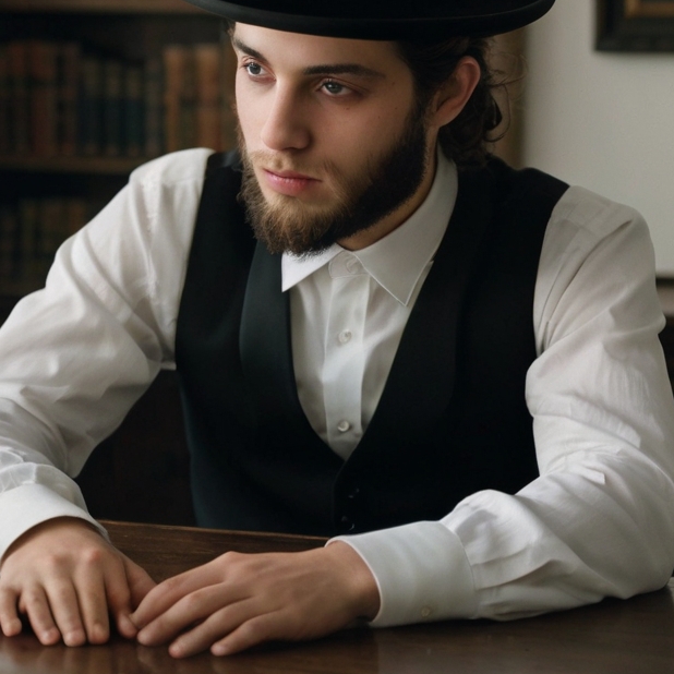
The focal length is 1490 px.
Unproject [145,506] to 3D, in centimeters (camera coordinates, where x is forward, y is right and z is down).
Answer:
(314, -40, 36)

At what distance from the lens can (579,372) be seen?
1756 mm

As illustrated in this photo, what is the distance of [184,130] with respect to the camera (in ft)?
11.3

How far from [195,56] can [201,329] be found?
62.6 inches

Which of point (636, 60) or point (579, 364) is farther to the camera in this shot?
point (636, 60)

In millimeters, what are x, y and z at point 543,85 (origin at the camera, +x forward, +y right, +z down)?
(3299, 457, -556)

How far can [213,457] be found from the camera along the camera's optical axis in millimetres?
2076

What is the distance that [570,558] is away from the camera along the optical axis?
1.45m

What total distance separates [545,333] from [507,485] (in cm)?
24

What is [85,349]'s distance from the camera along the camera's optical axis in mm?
1956

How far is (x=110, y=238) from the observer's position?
6.69 ft

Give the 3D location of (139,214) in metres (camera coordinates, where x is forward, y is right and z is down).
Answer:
(2.04, -0.27, -0.17)

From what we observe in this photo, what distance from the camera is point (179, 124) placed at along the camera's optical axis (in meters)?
3.45

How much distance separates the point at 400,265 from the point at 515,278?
0.50 ft

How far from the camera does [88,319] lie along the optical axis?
1.98 metres

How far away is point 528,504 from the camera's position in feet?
4.97

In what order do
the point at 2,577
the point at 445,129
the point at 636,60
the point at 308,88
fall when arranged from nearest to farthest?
the point at 2,577, the point at 308,88, the point at 445,129, the point at 636,60

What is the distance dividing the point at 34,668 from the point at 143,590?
0.17 meters

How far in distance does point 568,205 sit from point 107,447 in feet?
4.87

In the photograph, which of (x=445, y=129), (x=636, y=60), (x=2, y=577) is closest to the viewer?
(x=2, y=577)

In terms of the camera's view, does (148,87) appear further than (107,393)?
Yes

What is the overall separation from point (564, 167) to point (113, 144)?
3.44ft

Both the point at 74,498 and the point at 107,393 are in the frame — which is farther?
the point at 107,393
